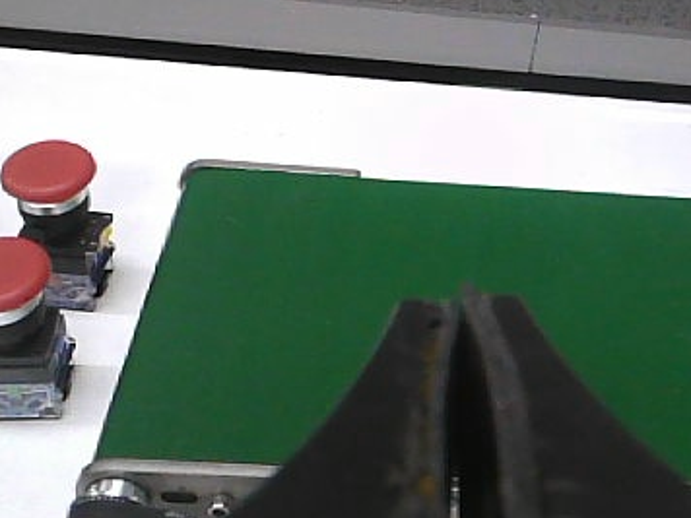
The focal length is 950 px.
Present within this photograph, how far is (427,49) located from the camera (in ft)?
1.978

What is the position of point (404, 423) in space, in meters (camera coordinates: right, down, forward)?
(0.005, 0.015, 0.087)

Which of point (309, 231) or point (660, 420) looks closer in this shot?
point (660, 420)

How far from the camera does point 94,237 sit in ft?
1.473

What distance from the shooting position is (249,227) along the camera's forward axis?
0.410 meters

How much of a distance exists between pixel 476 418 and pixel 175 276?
29.4cm

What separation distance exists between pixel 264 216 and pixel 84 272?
92 millimetres

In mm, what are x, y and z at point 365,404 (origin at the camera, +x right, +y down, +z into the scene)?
(2, 13, 92)

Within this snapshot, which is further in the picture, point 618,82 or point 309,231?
point 618,82

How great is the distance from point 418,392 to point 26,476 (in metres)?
0.346

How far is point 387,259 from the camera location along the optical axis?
40.0 centimetres

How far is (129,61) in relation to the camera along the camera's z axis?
0.616m

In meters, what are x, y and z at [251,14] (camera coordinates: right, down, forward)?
(-0.060, -0.153, 0.596)

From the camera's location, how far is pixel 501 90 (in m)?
0.610

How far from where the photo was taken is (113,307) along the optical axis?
0.470m

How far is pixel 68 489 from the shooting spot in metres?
0.402

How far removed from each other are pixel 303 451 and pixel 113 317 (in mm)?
397

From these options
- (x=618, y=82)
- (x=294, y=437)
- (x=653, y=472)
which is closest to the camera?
(x=653, y=472)

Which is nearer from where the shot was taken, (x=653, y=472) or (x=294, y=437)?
(x=653, y=472)

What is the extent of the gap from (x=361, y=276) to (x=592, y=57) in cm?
28.6

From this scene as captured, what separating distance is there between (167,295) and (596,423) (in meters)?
0.310

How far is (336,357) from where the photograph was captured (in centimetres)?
36.2

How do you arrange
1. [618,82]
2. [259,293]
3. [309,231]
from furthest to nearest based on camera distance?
[618,82] > [309,231] > [259,293]
